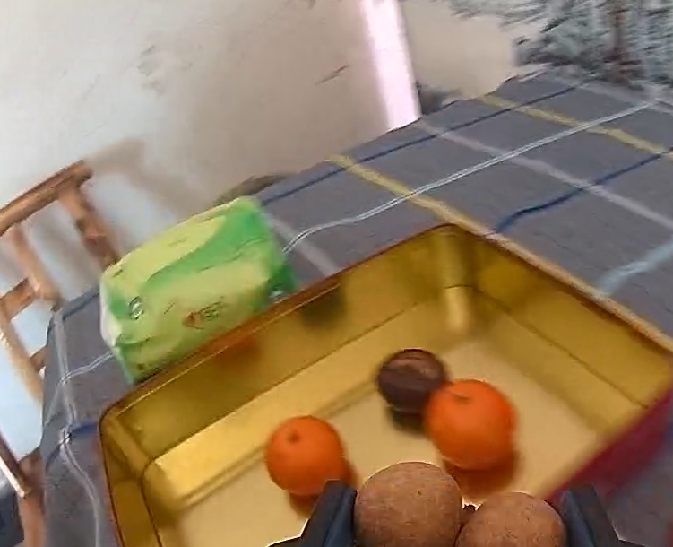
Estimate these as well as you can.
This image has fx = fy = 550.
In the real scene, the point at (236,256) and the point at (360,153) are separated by 26 cm, point to point.
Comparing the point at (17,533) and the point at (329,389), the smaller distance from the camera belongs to the point at (329,389).
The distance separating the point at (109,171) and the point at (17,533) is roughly 86 cm.
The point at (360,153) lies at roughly 58 cm from the camera.
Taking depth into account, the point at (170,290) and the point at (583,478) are 27 cm apart.
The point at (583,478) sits 17 cm from the camera.
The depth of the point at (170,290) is 35 cm.
